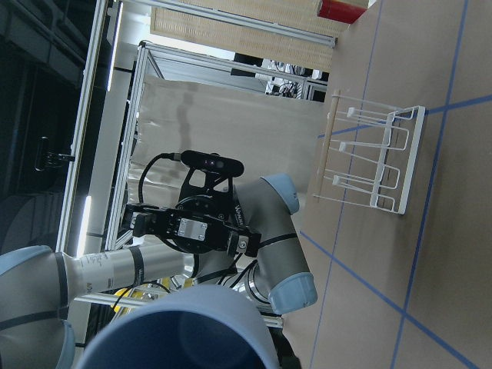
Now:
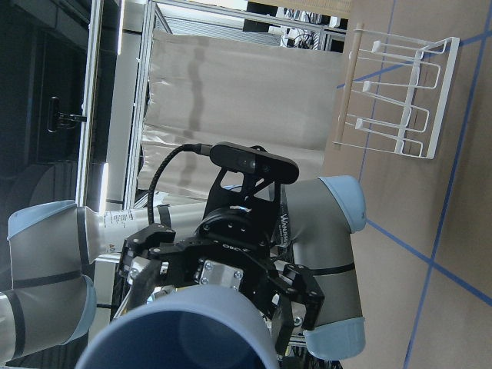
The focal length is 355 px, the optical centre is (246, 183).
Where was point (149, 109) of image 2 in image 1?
[136, 148]
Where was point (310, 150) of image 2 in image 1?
hidden
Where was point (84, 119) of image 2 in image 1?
[72, 159]
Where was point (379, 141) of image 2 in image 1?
[355, 196]
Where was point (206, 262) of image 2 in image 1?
moved
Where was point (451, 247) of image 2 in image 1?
[421, 300]
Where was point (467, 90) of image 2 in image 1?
[432, 154]
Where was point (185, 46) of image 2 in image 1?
[175, 90]
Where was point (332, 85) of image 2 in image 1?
[314, 132]
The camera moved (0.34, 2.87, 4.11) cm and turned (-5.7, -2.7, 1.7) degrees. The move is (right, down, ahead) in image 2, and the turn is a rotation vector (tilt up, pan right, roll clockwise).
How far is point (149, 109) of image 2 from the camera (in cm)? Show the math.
Same point in image 1: (136, 148)
Lens distortion: small
Without the rotation = (136, 148) rotated by (5.7, 2.7, -1.7) degrees = (151, 116)
Disparity in y = 116 − 109 = 7 px, too small to triangulate
Depth by eye ≈ 188.3 cm
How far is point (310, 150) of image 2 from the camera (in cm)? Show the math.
Same point in image 1: hidden, so can't triangulate
Depth by eye ≈ 194.4 cm
